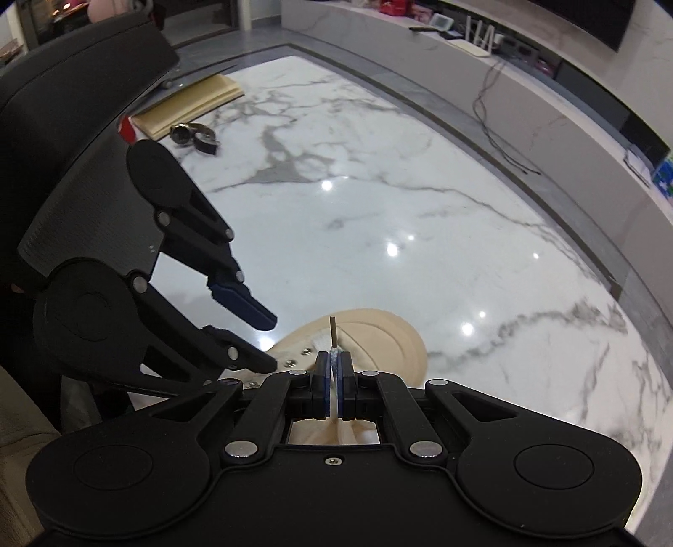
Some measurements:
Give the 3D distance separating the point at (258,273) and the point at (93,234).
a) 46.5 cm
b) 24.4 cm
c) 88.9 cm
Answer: b
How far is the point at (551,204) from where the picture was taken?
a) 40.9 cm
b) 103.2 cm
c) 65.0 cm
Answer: b
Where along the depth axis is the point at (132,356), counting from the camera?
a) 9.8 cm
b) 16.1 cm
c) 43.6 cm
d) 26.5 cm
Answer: a
